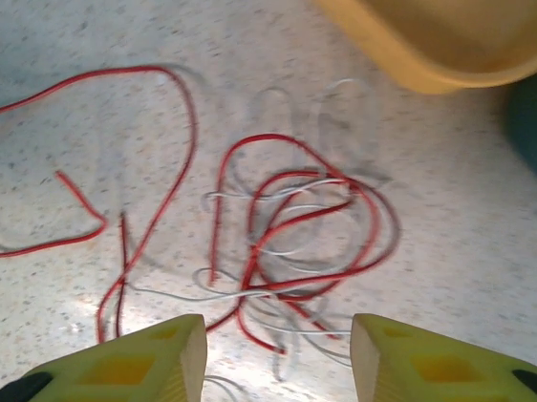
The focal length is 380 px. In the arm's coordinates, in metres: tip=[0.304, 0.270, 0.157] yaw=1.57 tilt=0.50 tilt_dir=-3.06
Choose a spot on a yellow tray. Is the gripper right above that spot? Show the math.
Yellow tray: at (446, 26)
Spot straight below the gripper: (287, 257)
Offset right in the image: about 0.101 m
Offset up in the image: about 0.142 m
Image right, in the arm's axes = (cos(yaw), sin(yaw)) = (cos(1.57), sin(1.57)) = (0.001, 1.000)
Image up, in the arm's axes = (-sin(yaw), cos(yaw)) = (-1.000, 0.001)
Move = offset right * image right + offset up * image up = 0.101 * (0.001, 1.000) + 0.142 * (-1.000, 0.001) = (-0.142, 0.101) m
New position = tip + move = (0.304, 0.270) + (-0.142, 0.101) = (0.162, 0.371) m
Distance to move = sqrt((-0.142)^2 + 0.101^2) = 0.174 m
Lined up (within 0.02 m)? 0.174 >= 0.02, so no
